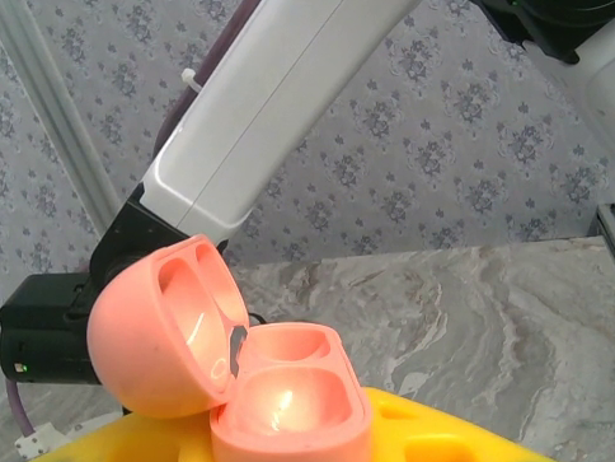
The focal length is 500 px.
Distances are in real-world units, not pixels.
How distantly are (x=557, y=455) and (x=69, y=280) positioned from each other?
0.362 metres

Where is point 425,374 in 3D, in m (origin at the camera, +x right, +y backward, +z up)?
(0.109, -0.472, -0.134)

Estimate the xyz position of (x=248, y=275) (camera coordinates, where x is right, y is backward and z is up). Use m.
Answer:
(-0.085, -0.706, -0.063)

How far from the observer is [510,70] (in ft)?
1.934

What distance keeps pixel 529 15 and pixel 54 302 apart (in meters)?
0.260

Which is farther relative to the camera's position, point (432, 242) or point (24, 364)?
point (432, 242)

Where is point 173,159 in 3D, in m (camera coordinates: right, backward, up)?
(-0.063, -0.229, 0.033)

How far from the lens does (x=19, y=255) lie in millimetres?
676

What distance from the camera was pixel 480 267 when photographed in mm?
591

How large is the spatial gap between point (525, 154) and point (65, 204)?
669 mm

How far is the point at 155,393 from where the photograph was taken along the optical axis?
61 mm

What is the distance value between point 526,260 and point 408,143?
8.04 inches

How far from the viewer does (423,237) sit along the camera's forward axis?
2.374 feet

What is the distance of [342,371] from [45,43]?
798mm

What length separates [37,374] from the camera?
11.05 inches

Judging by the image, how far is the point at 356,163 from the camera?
27.18 inches

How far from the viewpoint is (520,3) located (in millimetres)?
192

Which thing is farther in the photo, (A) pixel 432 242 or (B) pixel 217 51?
(A) pixel 432 242

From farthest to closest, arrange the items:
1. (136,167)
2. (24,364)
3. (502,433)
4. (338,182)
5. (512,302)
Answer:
(136,167) → (338,182) → (512,302) → (502,433) → (24,364)

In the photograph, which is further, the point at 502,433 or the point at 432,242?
the point at 432,242

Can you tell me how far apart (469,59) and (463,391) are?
1.230 ft

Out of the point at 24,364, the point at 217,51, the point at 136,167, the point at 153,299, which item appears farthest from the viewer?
the point at 136,167

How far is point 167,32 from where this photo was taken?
65.8cm
